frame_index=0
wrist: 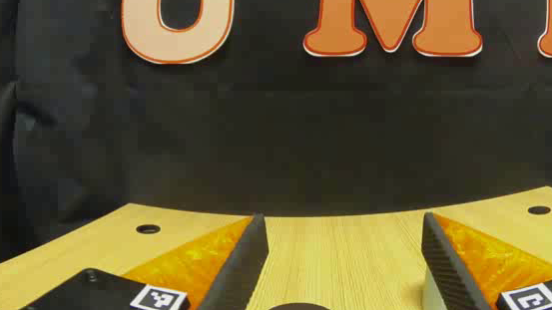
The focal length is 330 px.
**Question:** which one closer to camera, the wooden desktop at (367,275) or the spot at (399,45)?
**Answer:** wooden desktop at (367,275)

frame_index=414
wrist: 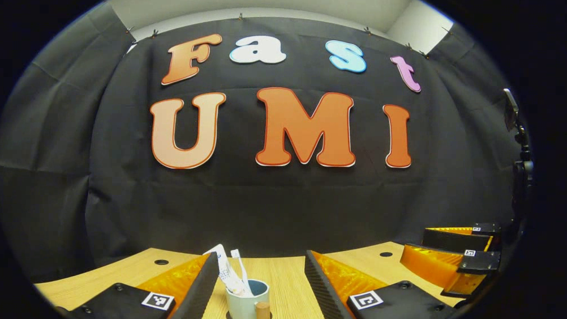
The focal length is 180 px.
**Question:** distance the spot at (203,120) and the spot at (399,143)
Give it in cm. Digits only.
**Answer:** 81.4

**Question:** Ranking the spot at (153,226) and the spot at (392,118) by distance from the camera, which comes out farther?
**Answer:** spot at (392,118)

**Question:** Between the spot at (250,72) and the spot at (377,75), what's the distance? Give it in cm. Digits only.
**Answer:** 61.5

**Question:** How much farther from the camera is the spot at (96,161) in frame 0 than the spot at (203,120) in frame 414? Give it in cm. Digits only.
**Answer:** 11.3

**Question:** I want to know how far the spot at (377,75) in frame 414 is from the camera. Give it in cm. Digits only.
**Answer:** 73.7

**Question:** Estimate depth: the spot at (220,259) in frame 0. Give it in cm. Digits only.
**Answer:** 12.1

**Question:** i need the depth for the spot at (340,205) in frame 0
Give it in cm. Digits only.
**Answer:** 68.6

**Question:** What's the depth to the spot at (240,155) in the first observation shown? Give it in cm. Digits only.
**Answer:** 68.4

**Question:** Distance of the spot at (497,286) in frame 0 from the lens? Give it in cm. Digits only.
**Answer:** 7.9

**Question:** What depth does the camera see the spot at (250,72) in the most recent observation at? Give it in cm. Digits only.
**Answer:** 66.1

